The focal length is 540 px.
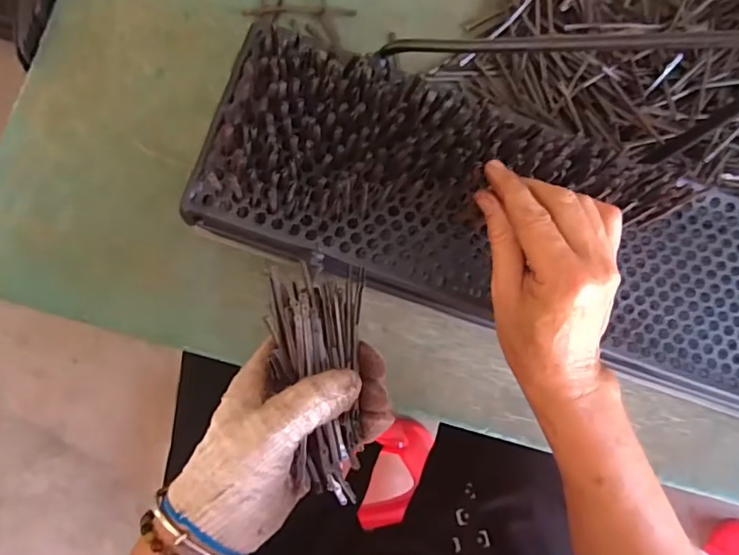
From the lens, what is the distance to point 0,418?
953 millimetres

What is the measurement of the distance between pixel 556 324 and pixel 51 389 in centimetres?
96.1

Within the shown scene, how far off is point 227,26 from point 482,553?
493mm

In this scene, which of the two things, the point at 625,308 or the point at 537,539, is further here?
the point at 537,539

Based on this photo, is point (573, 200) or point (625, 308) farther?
point (625, 308)

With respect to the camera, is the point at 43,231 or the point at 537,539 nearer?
the point at 43,231

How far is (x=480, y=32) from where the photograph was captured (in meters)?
0.50

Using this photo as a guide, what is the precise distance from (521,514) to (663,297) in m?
0.23

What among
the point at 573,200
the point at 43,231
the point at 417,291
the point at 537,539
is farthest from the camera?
the point at 537,539

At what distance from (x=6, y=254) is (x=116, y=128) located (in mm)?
127

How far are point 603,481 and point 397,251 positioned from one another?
0.18 m

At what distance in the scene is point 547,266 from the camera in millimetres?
280

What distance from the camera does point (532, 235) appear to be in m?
0.29

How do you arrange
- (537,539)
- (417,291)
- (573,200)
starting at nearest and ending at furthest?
(573,200) → (417,291) → (537,539)

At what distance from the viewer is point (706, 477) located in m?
0.47

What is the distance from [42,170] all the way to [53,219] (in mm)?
38

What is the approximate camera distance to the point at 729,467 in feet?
1.55

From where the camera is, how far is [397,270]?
1.203ft

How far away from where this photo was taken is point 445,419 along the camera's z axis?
0.44 metres

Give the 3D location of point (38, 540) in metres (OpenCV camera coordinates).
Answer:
(-0.586, 0.466, 0.946)

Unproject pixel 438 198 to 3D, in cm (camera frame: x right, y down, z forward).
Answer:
(4.7, -5.4, 37.4)

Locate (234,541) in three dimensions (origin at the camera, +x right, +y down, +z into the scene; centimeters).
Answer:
(-7.2, 14.0, 28.4)

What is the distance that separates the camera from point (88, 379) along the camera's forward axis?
987 millimetres
